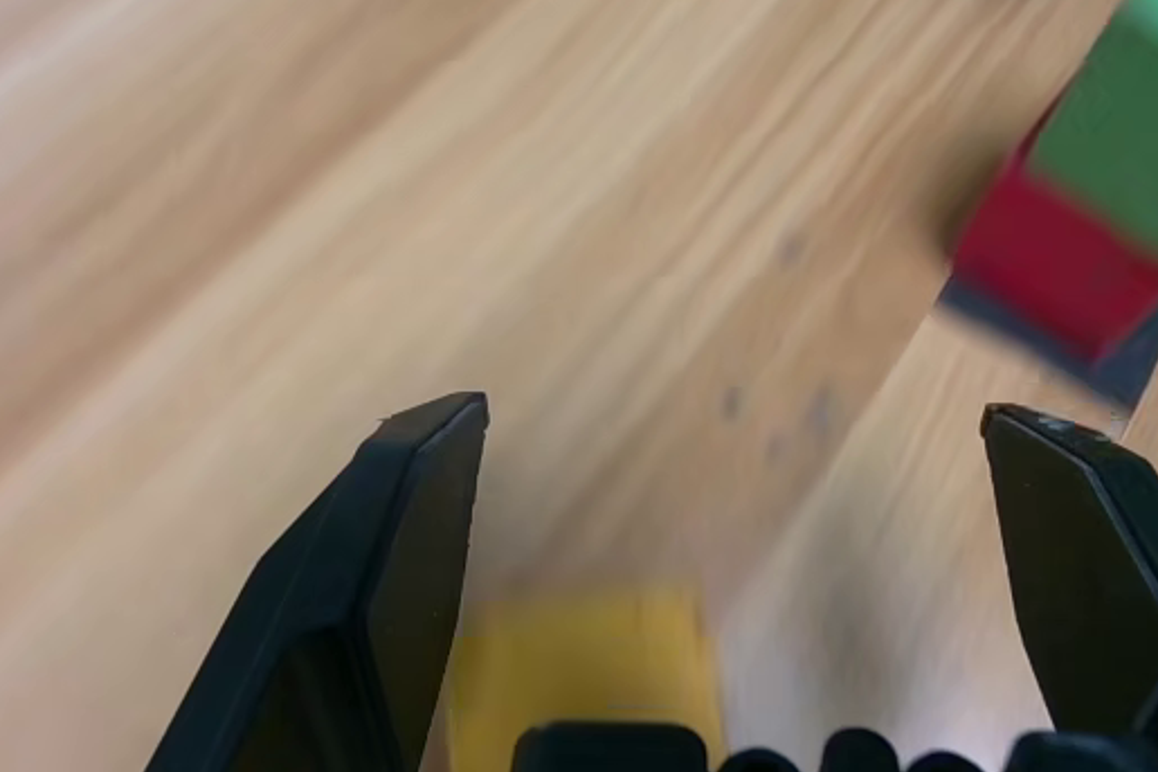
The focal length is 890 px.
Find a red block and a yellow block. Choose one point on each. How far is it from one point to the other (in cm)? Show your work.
Red block: at (1035, 248), depth ≈ 18.3 cm
Yellow block: at (621, 656), depth ≈ 12.9 cm
Difference across the image ≈ 10.7 cm
Depth difference = 18.3 − 12.9 = 5.4 cm
Total distance = √(difference across the image² + depth difference²) = √(10.7² + 5.4²) = 12.0 cm
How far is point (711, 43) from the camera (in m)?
0.234
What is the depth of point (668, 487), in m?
0.181
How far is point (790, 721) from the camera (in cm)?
16.1
